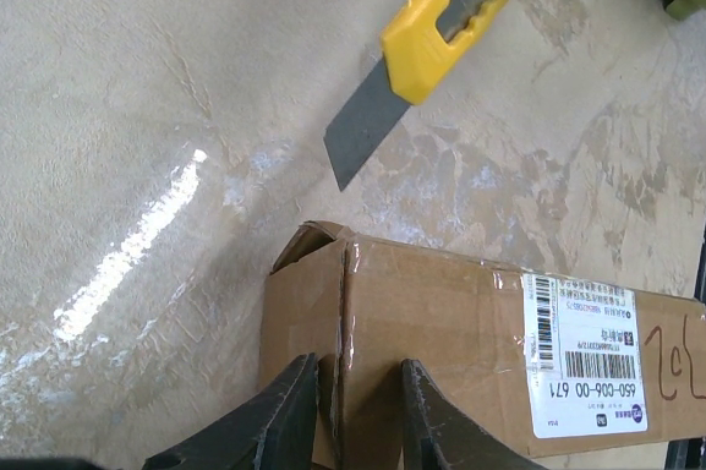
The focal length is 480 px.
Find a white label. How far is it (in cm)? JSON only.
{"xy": [581, 353], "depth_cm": 19.7}
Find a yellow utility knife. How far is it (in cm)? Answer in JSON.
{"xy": [438, 26], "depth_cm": 11.7}
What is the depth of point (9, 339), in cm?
15.2
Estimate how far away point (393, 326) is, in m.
0.15
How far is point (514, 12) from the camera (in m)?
0.33
